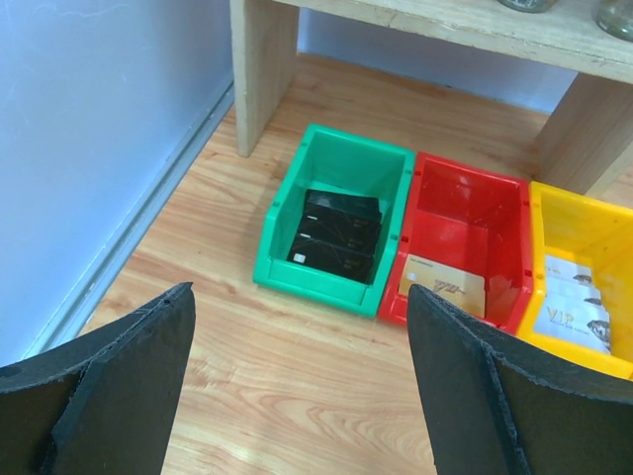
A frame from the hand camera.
1. How far away from the viewer does the green bin seen at <280, 208> sit? Answer in a sentence.
In camera coordinates, the green bin seen at <280, 208> has a depth of 39.6 cm.
2. Is the point at <321, 156> at a shallower depth than the point at <66, 94>? True or false?
False.
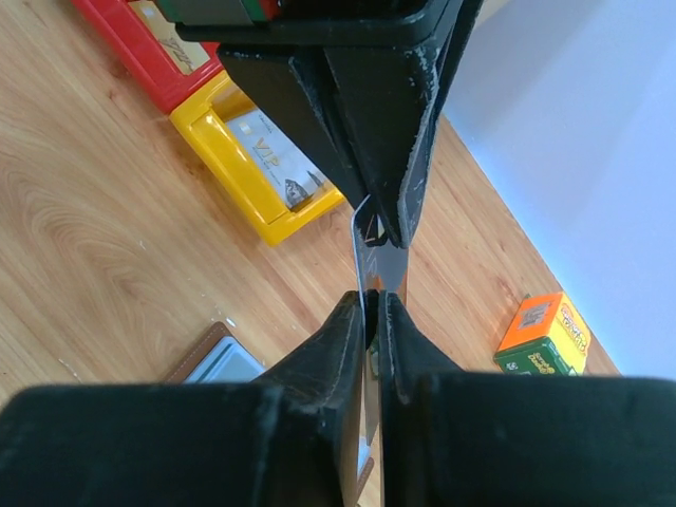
3. How far away from the viewer does the yellow bin seen at <242, 169> sit? Answer in a sentence.
In camera coordinates, the yellow bin seen at <242, 169> has a depth of 33.4 cm.
4. Is the point at <342, 180> at a shallower depth than the point at <167, 324>? True or false?
True.
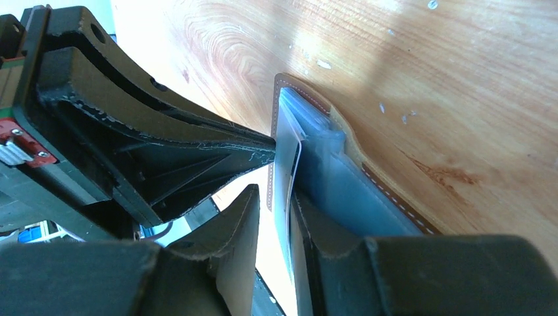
5. How far away from the viewer does the point at <496, 182> sit? Answer in a sentence.
In camera coordinates, the point at <496, 182> has a depth of 9.1 cm.
6. Is the point at <62, 216> at a shallower depth than the raised sleeve page seen at <284, 155>? True or false?
True.
